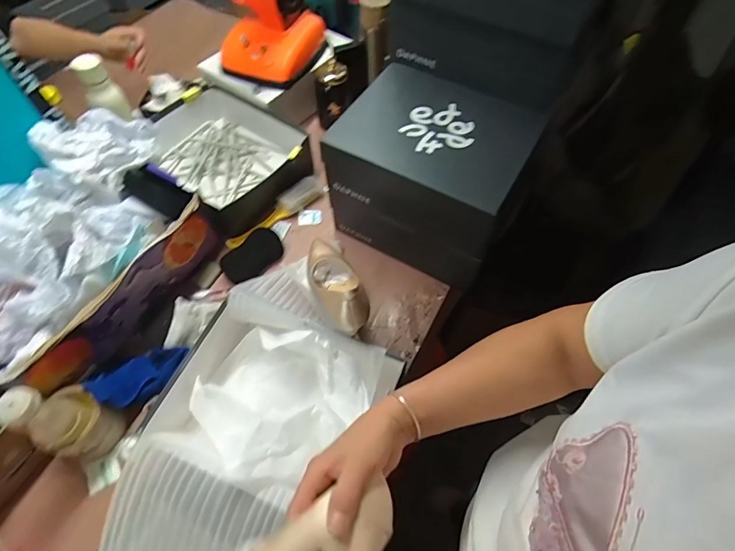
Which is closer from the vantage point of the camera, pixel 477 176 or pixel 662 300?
pixel 662 300

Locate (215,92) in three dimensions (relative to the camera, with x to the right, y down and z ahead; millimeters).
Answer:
(-350, -422, 975)

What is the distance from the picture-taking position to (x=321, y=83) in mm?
897

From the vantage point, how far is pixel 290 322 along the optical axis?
2.098 ft

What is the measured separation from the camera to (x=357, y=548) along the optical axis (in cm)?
33.7

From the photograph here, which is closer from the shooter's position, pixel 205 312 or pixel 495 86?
pixel 205 312

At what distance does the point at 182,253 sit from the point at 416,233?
0.412 m

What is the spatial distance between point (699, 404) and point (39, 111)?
0.925 metres

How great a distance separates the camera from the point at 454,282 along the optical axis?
0.803 metres

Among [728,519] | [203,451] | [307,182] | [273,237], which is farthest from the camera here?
[307,182]

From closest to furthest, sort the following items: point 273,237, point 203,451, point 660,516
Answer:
point 660,516 → point 203,451 → point 273,237

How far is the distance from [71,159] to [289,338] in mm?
451

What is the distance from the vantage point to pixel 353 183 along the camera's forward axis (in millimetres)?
699

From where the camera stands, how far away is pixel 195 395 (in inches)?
24.34

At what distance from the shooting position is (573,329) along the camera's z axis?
411 millimetres

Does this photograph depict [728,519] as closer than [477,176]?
Yes

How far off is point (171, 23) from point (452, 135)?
94.9cm

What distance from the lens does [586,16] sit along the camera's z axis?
2.183 feet

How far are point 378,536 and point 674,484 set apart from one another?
224 millimetres

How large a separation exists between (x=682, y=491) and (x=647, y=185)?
34.79 inches

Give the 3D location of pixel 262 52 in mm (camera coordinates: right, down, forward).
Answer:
(-218, -466, 881)

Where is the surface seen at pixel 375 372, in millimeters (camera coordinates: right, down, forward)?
(12, 139, 607)

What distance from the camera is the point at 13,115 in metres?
0.671
